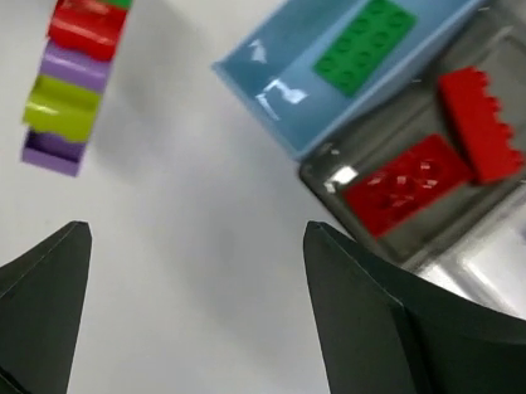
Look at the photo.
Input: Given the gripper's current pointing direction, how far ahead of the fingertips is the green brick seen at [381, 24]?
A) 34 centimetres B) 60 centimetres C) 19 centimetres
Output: C
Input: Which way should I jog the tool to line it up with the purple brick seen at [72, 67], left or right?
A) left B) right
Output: A
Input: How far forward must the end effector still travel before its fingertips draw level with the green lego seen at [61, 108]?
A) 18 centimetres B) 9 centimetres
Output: B
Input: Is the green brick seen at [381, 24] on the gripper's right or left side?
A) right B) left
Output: A
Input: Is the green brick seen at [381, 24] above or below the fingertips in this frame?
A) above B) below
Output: A
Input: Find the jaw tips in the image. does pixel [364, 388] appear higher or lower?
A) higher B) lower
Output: B
